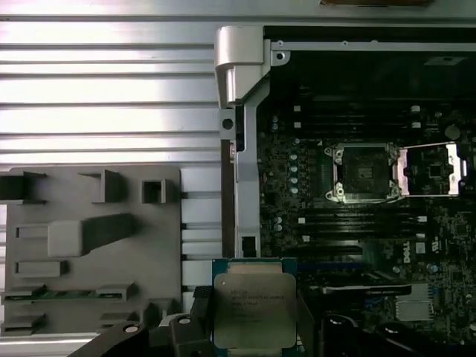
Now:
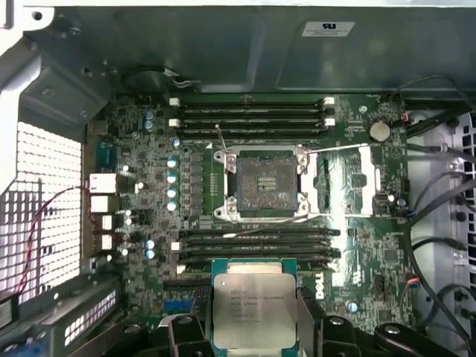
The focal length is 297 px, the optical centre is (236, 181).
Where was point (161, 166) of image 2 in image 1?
[283, 159]
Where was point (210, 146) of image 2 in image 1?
[320, 144]
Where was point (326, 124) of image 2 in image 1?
[414, 127]
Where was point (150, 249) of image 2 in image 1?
[279, 223]
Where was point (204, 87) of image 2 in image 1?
[315, 97]
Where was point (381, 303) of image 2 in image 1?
[454, 266]
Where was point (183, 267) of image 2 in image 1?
[308, 236]
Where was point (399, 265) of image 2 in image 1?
[468, 236]
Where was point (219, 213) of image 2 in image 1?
[328, 195]
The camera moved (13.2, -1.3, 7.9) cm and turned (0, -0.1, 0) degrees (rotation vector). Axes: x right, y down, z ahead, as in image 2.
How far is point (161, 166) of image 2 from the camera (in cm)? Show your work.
Match in image 1: (283, 159)
Lens distortion: small
With the camera's turn undone = (283, 159) rotated by (0, 0.1, 0) degrees = (284, 159)
Shift in x = 284 - 161 = 123 px
Pixels from centre = 284 - 236 = 48 px
Depth = (focal length × move right - pixels from centre × move ahead) / shift = (297 × 13.2 - 48 × 7.9) / 123 = (3920.4 - 379.2) / 123 = 3541.2 / 123 = 28.8 cm
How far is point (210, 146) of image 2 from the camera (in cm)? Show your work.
Match in image 1: (320, 144)
Lens distortion: small
With the camera's turn undone = (320, 144) rotated by (0, 0.1, 0) degrees = (321, 144)
Shift in x = 321 - 210 = 111 px
Pixels from centre = 321 - 236 = 85 px
Depth = (focal length × move right - pixels from centre × move ahead) / shift = (297 × 13.2 - 85 × 7.9) / 111 = (3920.4 - 671.5) / 111 = 3248.9 / 111 = 29.3 cm
